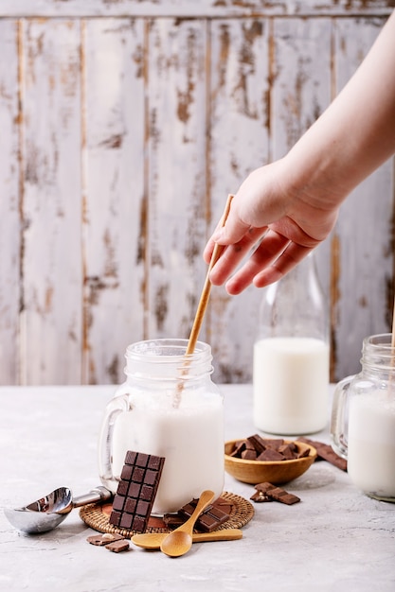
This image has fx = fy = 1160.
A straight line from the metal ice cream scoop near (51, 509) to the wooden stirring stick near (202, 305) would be 7.5 inches long.
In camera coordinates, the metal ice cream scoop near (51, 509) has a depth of 33.7 inches.
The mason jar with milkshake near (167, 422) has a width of 3.5 inches.
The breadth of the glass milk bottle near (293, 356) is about 2.8 inches.
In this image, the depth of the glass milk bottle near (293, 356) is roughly 44.1 inches.
